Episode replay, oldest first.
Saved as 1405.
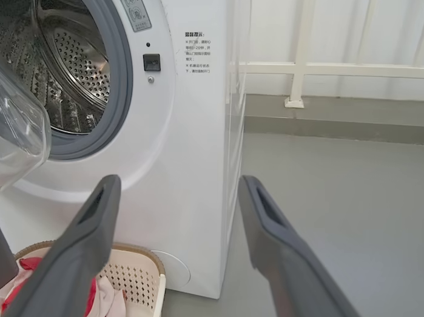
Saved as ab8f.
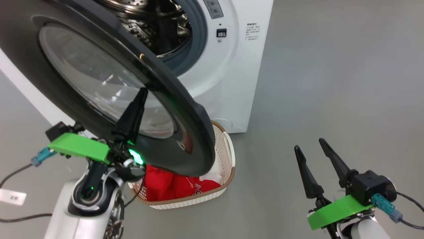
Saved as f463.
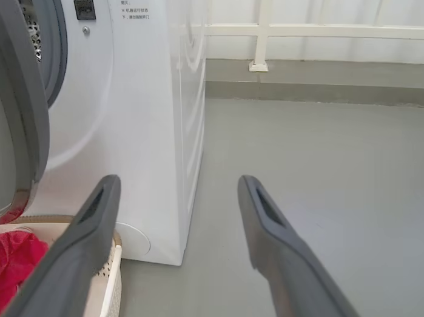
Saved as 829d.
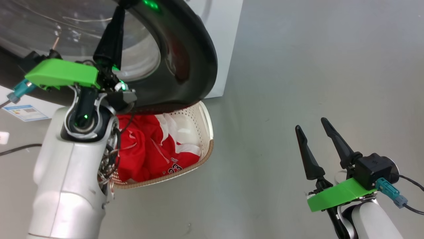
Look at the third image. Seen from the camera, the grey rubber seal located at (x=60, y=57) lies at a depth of 358 mm.
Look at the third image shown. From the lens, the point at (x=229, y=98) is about 1270 mm away.
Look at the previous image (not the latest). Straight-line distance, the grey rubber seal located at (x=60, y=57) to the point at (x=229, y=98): 955 mm.
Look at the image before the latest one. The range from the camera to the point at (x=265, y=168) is 892 mm.
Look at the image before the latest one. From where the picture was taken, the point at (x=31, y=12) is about 331 mm away.
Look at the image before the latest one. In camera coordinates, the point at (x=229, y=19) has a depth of 1298 mm.
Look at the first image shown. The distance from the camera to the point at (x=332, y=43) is 1319 mm.
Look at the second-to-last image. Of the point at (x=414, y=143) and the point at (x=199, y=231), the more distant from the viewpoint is the point at (x=414, y=143).
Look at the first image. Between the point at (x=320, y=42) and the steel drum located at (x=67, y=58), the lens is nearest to the steel drum located at (x=67, y=58).
